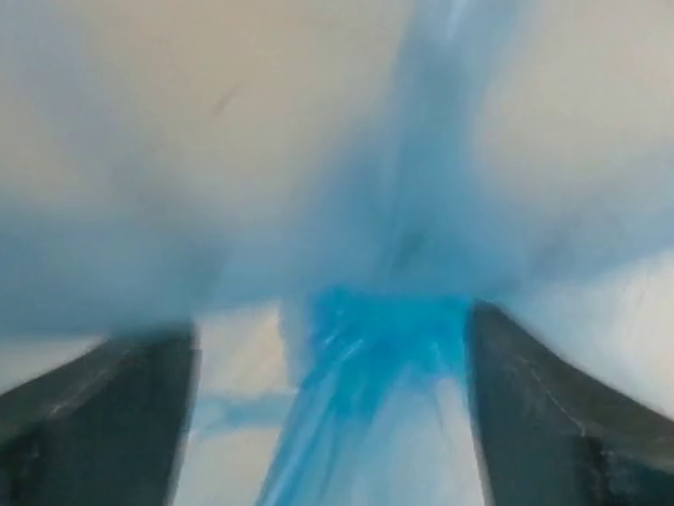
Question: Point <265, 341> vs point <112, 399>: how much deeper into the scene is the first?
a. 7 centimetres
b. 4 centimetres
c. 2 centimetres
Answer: a.

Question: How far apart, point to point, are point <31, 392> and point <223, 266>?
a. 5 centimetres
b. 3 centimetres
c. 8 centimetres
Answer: c.

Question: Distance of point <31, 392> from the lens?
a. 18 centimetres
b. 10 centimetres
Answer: b.

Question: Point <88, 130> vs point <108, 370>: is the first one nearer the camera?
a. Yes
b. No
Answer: b.

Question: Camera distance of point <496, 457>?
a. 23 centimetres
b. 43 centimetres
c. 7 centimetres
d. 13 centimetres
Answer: d.

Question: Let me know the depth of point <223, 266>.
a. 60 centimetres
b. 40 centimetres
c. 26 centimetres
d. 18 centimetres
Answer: d.

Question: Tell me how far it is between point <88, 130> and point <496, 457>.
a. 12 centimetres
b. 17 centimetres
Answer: a.

